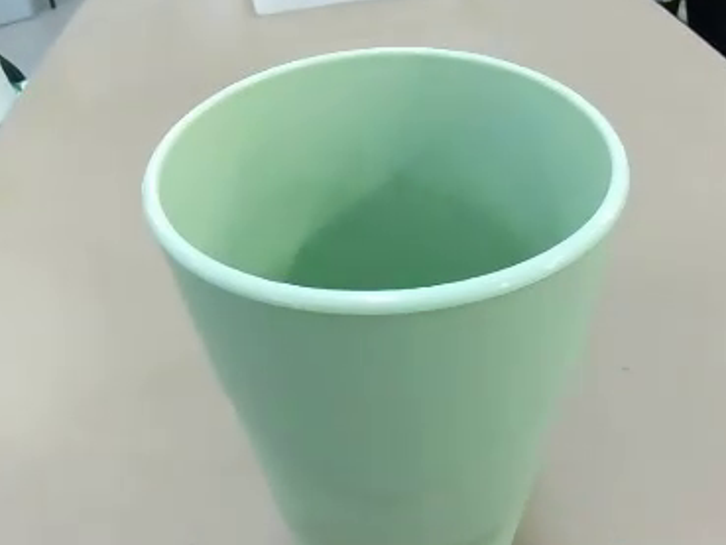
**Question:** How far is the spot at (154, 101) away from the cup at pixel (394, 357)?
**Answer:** about 45.6 cm

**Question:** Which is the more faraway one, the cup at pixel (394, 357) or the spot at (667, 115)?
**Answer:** the spot at (667, 115)

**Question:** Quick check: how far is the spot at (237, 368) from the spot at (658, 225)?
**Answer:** about 29.5 cm

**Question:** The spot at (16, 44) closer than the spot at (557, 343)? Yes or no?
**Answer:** no

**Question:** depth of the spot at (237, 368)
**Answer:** about 12.1 cm

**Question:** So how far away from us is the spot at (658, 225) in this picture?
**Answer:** about 35.4 cm

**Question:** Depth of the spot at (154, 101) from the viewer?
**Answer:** about 50.7 cm

